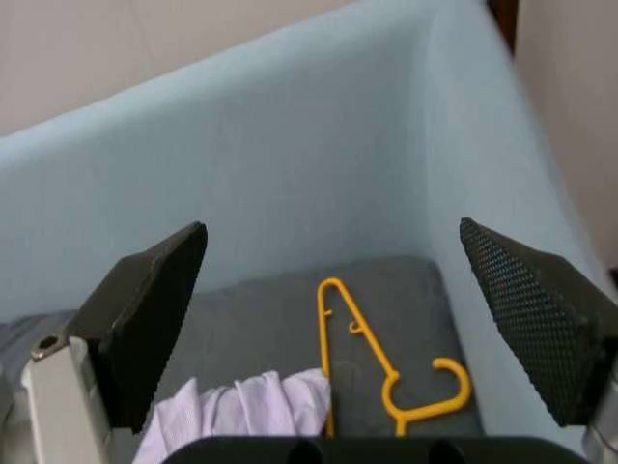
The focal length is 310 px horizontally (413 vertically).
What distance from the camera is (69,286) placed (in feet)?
2.791

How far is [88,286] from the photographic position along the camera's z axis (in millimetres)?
837

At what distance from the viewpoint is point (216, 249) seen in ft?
2.391
